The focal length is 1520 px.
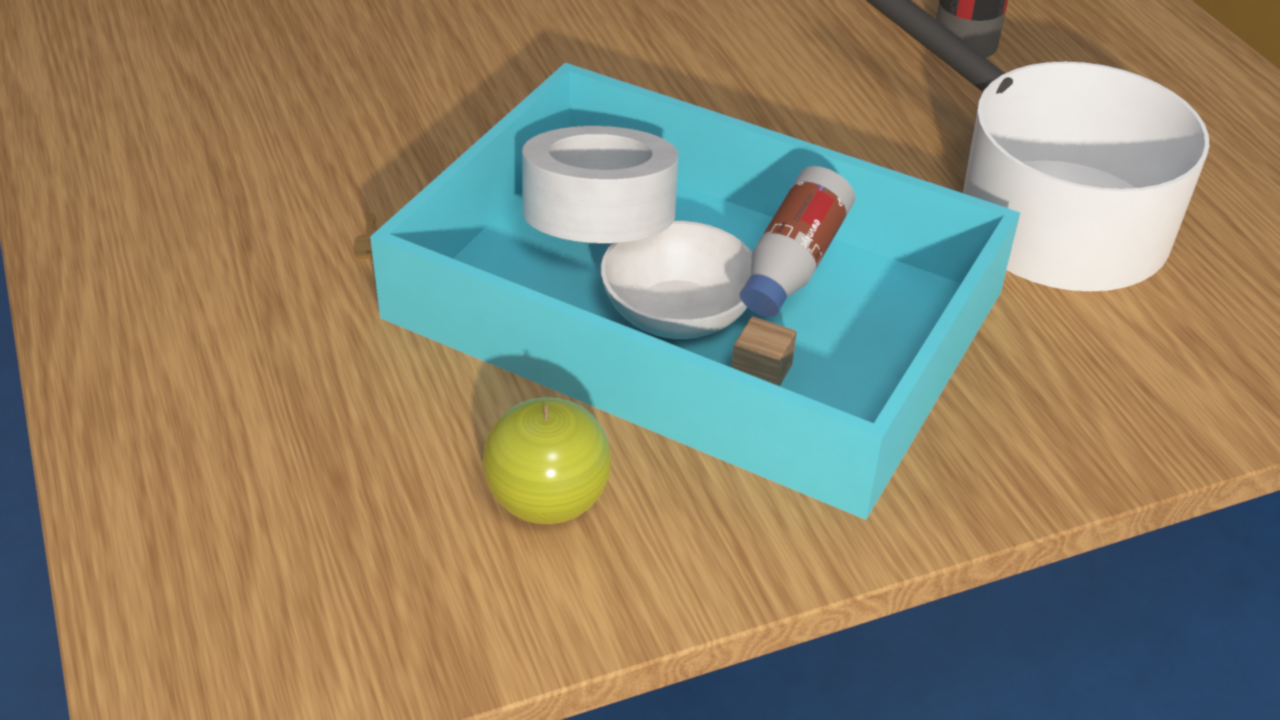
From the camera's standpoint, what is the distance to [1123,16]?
4.723 ft

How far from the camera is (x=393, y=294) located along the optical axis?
1074mm

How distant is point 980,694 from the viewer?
1.972 m

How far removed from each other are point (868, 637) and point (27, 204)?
1256mm

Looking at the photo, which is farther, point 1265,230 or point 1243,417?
point 1265,230

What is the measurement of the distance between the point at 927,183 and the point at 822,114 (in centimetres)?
21.8

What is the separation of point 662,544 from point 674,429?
0.092 m

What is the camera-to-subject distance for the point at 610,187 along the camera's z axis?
1.062 m

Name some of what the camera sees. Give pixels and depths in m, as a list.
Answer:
- pot (1078, 146): 1.245 m
- cube (764, 350): 1.030 m

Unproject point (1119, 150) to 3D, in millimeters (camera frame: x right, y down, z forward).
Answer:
(388, -169, 1229)

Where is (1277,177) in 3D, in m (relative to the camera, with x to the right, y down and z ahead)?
(0.527, -0.151, 1.256)

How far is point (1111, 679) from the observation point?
199.5cm

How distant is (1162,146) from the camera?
1194mm

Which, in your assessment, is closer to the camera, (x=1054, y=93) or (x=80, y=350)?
(x=80, y=350)

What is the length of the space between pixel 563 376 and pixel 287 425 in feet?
0.616

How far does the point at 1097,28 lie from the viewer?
4.666 feet

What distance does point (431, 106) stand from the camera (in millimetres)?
1299

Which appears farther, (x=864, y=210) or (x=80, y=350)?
(x=864, y=210)
